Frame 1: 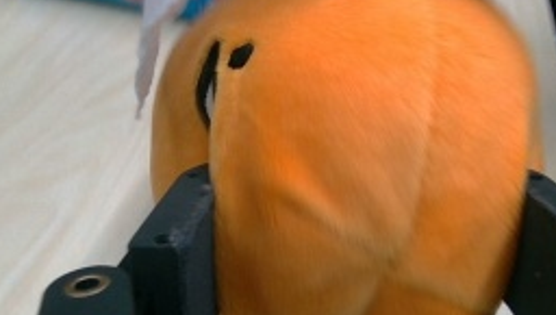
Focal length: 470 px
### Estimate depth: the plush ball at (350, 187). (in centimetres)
Approximately 7.4 cm.

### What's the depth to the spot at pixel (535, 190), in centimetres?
That's 8.1 cm.

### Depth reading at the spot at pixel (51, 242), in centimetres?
It's 19.0 cm away.

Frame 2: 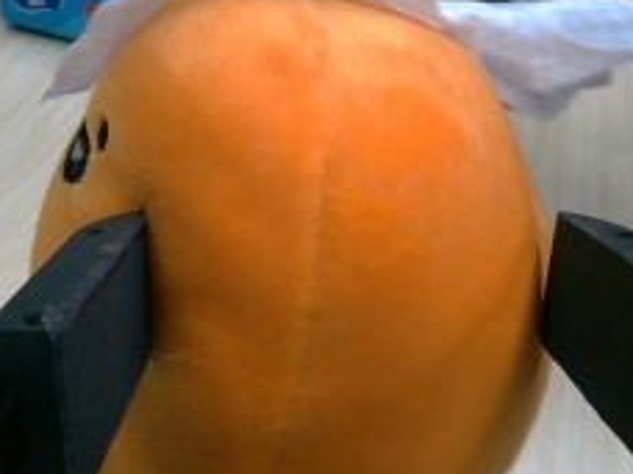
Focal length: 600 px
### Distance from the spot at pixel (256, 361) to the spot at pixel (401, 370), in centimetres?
Around 1.9 cm.

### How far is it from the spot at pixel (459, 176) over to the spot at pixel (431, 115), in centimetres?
Somewhere around 0.9 cm.

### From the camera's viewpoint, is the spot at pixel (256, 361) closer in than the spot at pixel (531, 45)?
Yep

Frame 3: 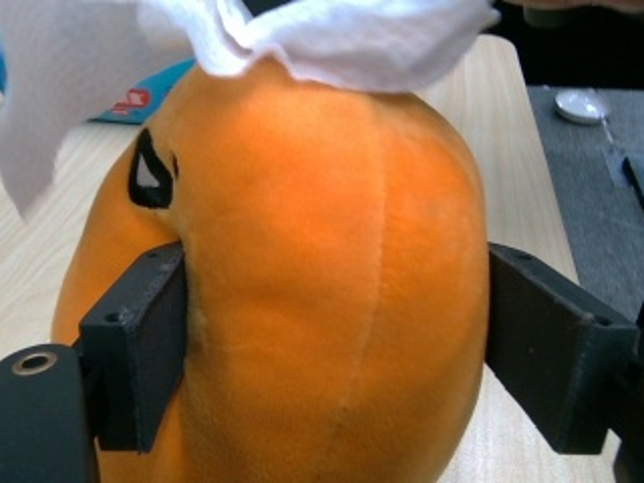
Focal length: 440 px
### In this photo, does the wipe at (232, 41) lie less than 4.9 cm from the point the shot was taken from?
Nope

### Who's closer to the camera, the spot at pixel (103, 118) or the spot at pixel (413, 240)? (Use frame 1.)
It looks like the spot at pixel (413, 240) is nearer.

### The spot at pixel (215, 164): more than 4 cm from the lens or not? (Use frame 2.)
Yep

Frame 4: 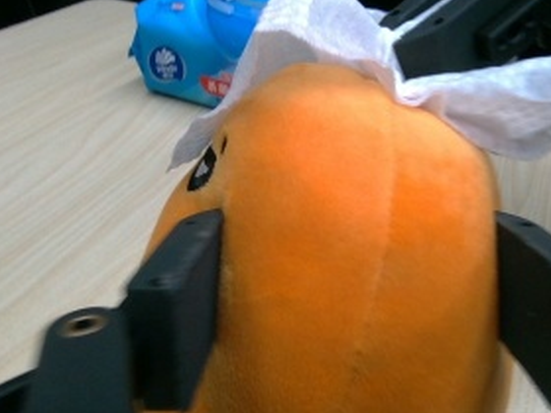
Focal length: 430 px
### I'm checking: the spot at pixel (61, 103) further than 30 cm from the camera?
Yep

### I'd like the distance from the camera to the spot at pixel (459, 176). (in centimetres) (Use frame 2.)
About 8.1 cm from the camera.

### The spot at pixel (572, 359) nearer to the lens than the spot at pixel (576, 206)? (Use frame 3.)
Yep

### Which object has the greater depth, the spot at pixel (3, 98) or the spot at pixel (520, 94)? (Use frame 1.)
It's the spot at pixel (3, 98).

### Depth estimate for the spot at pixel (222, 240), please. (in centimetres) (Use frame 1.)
It's roughly 8.3 cm from the lens.

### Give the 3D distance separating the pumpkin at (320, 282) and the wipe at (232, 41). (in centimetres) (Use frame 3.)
Best guess: 4.7 cm.

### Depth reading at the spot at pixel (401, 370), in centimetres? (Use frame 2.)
About 8.1 cm from the camera.

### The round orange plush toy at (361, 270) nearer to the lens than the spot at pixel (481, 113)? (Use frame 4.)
Yep

